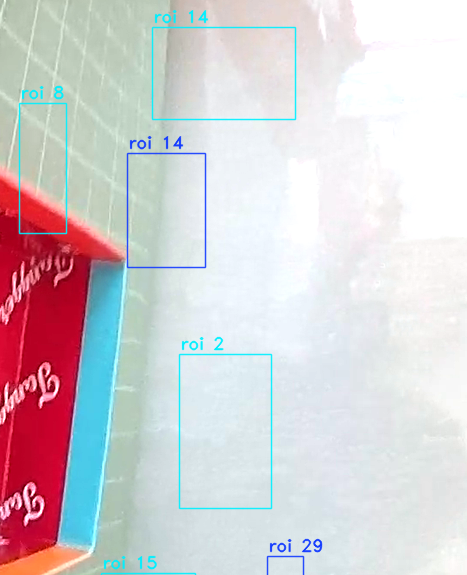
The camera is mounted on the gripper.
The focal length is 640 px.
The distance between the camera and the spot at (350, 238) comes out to 54.5 centimeters.
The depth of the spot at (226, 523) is 51.7 centimeters.
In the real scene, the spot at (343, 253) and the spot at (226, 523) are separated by 24.4 centimeters, point to point.
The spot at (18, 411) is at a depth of 33.2 centimeters.
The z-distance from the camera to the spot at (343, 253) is 54.4 centimeters.
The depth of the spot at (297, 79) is 57.9 centimeters.
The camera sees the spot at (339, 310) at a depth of 53.5 centimeters.
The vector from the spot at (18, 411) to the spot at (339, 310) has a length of 29.0 centimeters.
